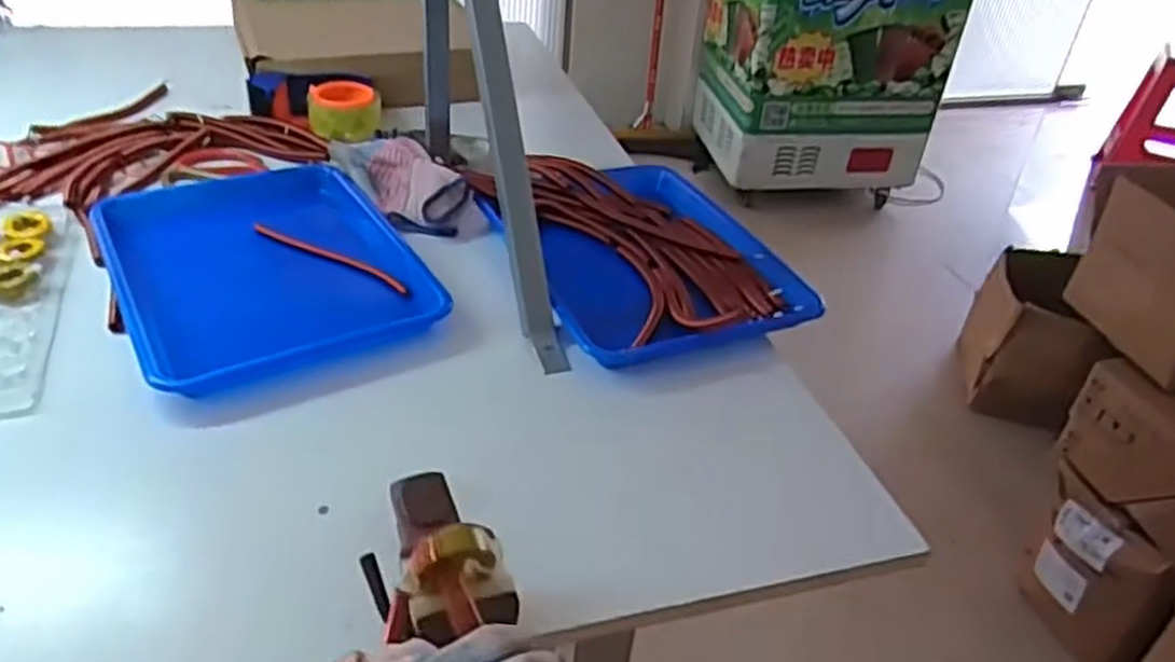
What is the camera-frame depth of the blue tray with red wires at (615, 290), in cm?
85.7
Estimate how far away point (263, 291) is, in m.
0.784
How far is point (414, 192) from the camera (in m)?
0.894
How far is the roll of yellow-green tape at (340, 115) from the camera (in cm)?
105.6
